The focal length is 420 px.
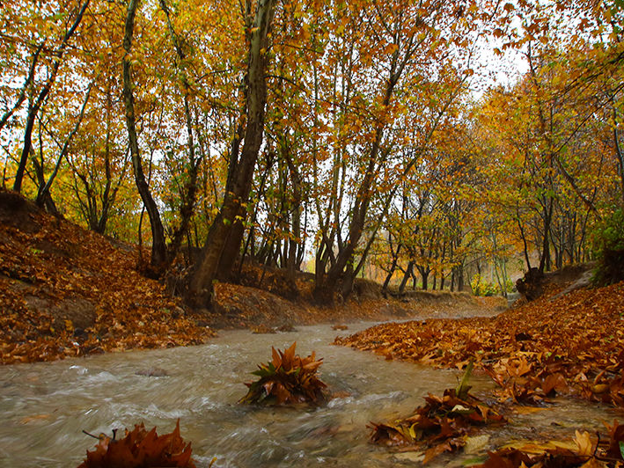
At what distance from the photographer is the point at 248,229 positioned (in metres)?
15.2

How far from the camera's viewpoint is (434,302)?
26500 mm

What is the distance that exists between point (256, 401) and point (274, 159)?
1172 centimetres

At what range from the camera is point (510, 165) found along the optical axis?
1617 centimetres

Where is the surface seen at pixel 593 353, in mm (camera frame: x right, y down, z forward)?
(2332, 991, 3316)

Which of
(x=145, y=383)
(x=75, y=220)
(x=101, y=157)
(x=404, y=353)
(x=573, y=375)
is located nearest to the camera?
(x=573, y=375)

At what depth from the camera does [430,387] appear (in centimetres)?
323

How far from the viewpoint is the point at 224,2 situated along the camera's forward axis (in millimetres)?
13288

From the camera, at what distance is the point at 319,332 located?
35.0 ft

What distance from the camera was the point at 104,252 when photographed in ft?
43.4

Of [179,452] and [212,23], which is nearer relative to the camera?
[179,452]

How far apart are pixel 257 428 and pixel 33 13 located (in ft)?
46.6

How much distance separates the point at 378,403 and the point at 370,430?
631 mm

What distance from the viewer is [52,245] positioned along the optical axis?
10242mm

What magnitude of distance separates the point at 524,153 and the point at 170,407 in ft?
47.9

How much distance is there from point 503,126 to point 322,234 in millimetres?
7276

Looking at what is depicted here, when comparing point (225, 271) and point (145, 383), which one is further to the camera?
point (225, 271)

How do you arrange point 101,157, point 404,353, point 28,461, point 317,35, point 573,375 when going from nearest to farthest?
point 28,461 < point 573,375 < point 404,353 < point 317,35 < point 101,157

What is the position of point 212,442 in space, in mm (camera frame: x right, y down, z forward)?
(-589, 1253, 2479)

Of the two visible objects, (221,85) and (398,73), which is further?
(398,73)

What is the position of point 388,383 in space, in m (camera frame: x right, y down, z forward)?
(0.69, 1.34, 3.63)

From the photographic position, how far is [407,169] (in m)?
15.9

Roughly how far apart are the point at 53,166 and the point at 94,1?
629 inches
